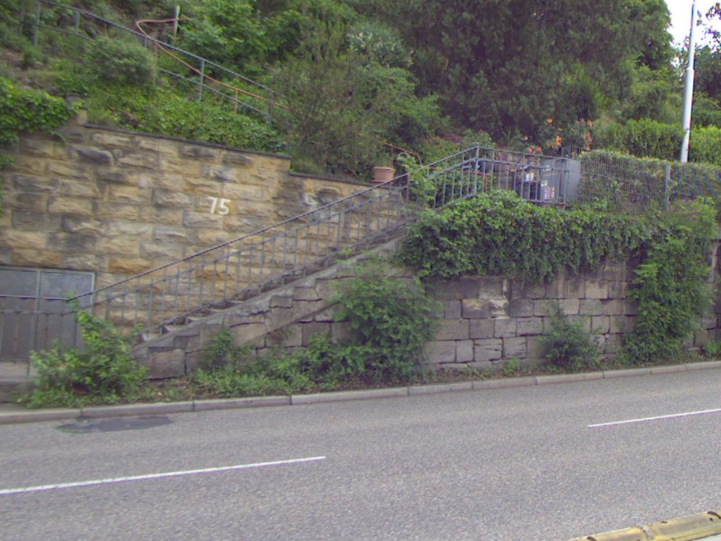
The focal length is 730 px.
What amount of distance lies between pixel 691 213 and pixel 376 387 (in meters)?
7.82

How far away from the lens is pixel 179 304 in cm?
1186

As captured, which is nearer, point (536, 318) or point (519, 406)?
point (519, 406)

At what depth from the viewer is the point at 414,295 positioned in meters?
11.0

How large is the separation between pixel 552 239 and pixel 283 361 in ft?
15.8

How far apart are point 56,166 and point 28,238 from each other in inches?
41.9

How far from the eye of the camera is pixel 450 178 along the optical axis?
14702 mm

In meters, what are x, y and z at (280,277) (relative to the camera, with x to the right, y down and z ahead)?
(-1.27, 0.12, 12.46)

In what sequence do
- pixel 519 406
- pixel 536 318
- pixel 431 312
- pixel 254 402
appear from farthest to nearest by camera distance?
pixel 536 318, pixel 431 312, pixel 254 402, pixel 519 406

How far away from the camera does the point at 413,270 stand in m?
10.7

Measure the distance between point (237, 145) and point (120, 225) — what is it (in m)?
2.11

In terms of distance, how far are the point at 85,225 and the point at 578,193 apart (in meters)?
7.90

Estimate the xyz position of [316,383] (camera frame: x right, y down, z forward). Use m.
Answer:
(-0.55, 1.48, 10.15)

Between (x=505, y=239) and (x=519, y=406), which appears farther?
(x=505, y=239)

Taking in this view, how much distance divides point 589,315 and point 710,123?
12.8m

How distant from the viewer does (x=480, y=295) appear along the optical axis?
37.6 ft

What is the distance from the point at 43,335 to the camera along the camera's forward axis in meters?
11.1

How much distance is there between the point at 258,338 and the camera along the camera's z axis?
10180mm

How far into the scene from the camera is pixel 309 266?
11.8 m

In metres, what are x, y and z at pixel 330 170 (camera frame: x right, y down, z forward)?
(-0.49, -1.70, 13.38)

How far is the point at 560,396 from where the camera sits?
9.69 metres

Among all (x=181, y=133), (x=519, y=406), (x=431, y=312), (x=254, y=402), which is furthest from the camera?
(x=181, y=133)

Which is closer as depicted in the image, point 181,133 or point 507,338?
point 507,338
